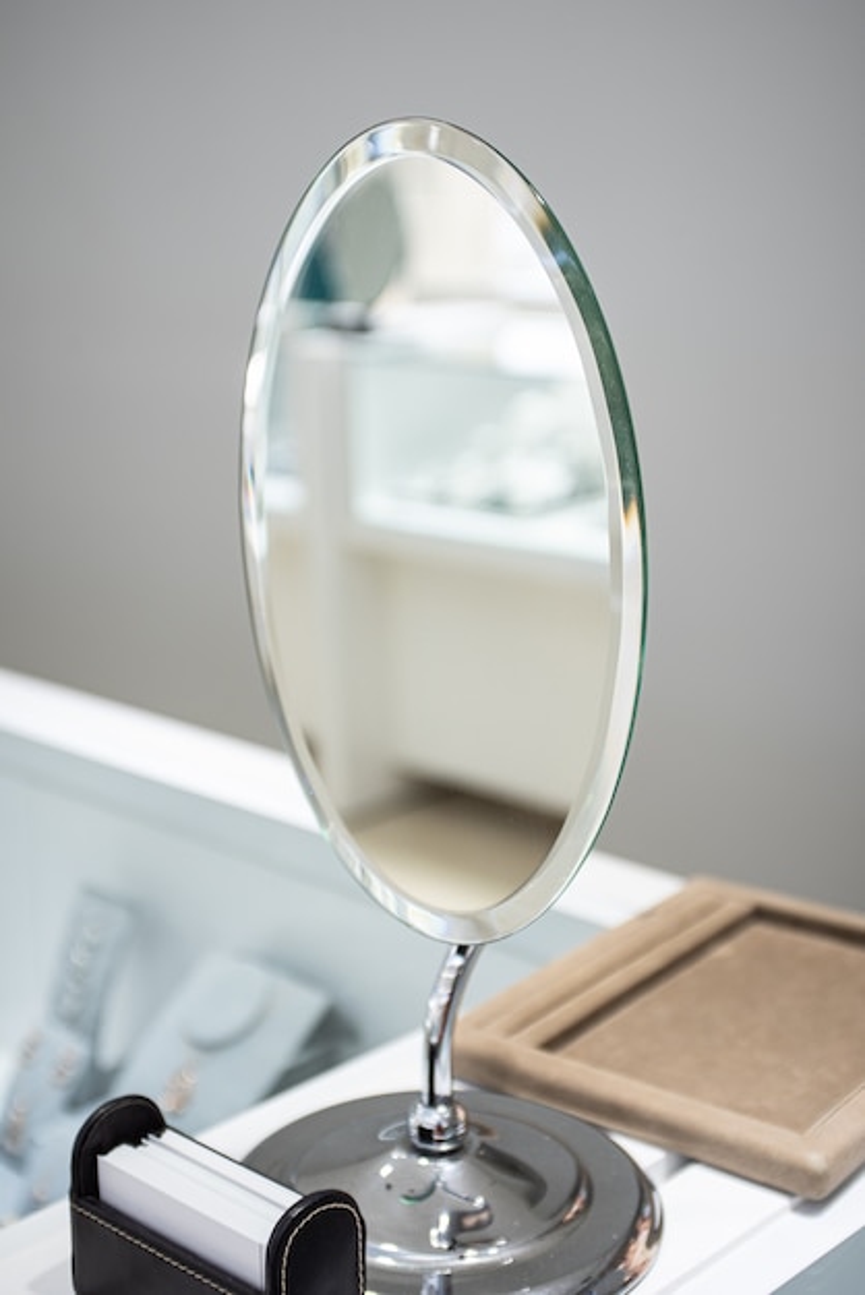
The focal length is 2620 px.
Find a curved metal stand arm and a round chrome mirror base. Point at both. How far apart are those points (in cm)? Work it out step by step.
Curved metal stand arm: at (439, 1060), depth ~ 91.3 cm
Round chrome mirror base: at (481, 1196), depth ~ 89.3 cm
Offset across the image ~ 4.6 cm
Depth offset = 91.3 - 89.3 = 2.0 cm
Straight-line distance = sqrt(offset across the image**2 + depth offset**2) = sqrt(4.6**2 + 2.0**2) = 5.0 cm
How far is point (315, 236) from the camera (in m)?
0.925
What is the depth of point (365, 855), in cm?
95.4
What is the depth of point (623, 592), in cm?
83.6
